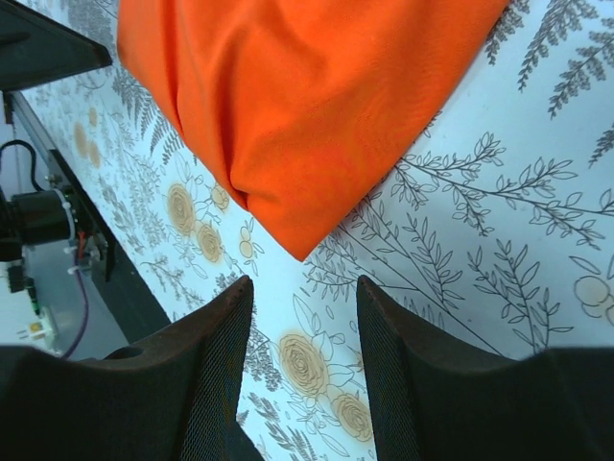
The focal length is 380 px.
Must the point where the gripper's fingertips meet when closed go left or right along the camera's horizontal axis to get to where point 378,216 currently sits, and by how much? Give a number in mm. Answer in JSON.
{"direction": "right", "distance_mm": 32}

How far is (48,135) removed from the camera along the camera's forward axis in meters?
0.497

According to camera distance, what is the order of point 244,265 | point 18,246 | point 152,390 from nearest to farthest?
point 152,390 → point 244,265 → point 18,246

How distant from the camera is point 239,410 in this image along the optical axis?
28.7 cm

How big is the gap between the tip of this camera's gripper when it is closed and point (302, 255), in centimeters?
2.1

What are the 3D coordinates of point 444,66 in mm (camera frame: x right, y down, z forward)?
(46, -57, 127)

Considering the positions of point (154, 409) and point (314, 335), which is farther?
point (314, 335)

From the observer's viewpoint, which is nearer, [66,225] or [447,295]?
[447,295]

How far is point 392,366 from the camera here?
83mm

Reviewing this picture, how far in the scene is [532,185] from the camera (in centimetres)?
12.0

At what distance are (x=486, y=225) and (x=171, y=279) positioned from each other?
263mm

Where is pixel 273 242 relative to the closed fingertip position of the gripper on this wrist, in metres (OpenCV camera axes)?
(-0.018, -0.015, 0.068)

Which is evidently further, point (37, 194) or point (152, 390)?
point (37, 194)

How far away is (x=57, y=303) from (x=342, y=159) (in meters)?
0.739

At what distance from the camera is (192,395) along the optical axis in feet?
0.234

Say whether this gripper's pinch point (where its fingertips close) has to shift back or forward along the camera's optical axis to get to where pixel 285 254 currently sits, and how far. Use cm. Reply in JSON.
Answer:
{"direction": "forward", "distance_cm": 6.3}

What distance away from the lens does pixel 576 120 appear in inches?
4.30

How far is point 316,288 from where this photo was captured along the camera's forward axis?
20.1 cm

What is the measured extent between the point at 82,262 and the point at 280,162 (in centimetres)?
44.8

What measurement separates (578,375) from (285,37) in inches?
5.53

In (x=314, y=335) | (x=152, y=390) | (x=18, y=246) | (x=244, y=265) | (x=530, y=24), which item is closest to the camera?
(x=152, y=390)

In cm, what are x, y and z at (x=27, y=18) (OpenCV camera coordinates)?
(-16.1, -12.4, 21.5)

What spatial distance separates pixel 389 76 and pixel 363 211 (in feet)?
0.196

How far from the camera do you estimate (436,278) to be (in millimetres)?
151

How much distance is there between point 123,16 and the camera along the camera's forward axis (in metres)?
0.229

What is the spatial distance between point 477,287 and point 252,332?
6.17 inches

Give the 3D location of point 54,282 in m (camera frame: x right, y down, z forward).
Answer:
(-0.452, 0.086, 0.666)
